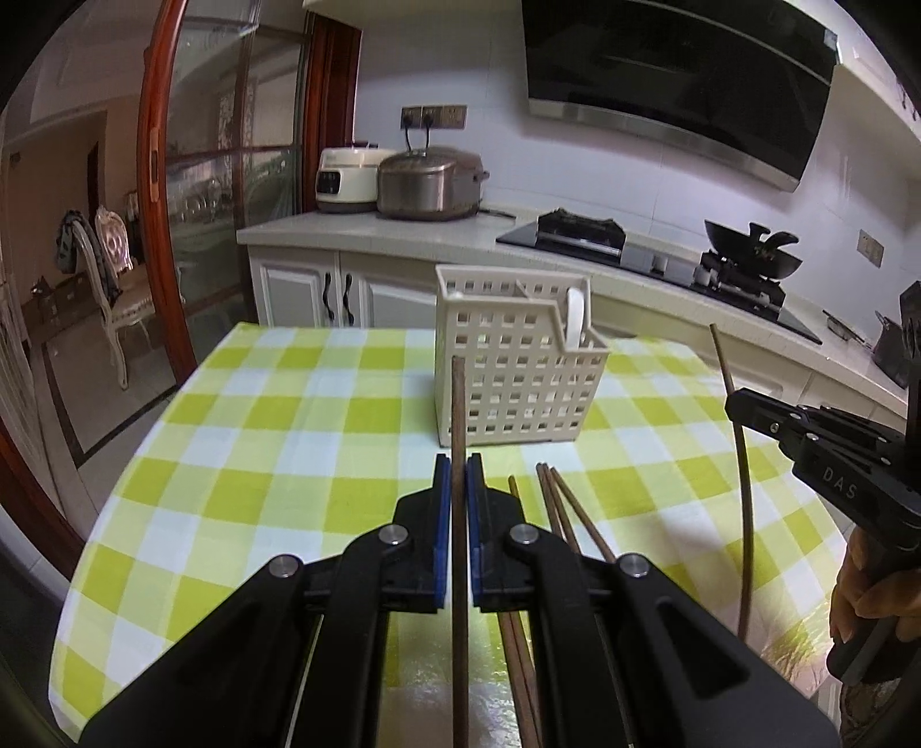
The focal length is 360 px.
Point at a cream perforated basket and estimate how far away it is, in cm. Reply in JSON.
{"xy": [529, 388], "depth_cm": 29.7}
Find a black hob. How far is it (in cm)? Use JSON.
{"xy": [676, 271], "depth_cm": 66.7}
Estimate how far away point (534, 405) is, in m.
0.308
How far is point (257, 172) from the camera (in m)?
0.977
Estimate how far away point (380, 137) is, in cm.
112.8
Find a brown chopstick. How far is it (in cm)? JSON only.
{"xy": [596, 536], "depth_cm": 24.6}
